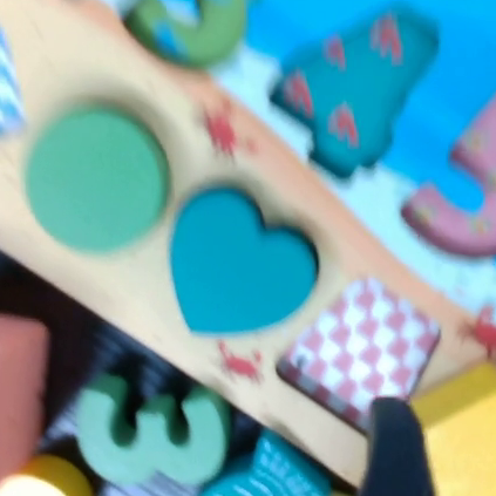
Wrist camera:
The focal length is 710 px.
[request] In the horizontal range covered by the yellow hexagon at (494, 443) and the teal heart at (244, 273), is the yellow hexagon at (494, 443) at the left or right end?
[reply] right
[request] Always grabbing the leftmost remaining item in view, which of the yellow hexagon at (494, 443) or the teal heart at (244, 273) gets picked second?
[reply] the yellow hexagon
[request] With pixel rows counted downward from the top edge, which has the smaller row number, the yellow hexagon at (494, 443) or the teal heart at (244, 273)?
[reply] the teal heart
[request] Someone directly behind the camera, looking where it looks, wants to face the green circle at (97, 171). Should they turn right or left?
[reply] left
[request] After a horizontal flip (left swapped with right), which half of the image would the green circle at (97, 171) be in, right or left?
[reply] right
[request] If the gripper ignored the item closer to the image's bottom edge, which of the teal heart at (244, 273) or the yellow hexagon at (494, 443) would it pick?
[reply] the teal heart
